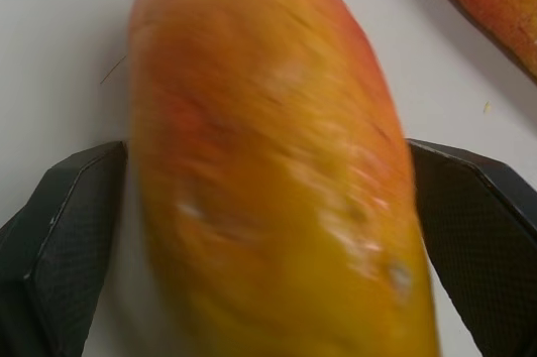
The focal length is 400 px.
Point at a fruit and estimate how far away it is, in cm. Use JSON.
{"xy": [272, 156], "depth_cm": 6.0}
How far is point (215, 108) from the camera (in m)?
0.063
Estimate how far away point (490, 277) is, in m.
0.068
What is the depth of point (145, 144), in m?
0.070
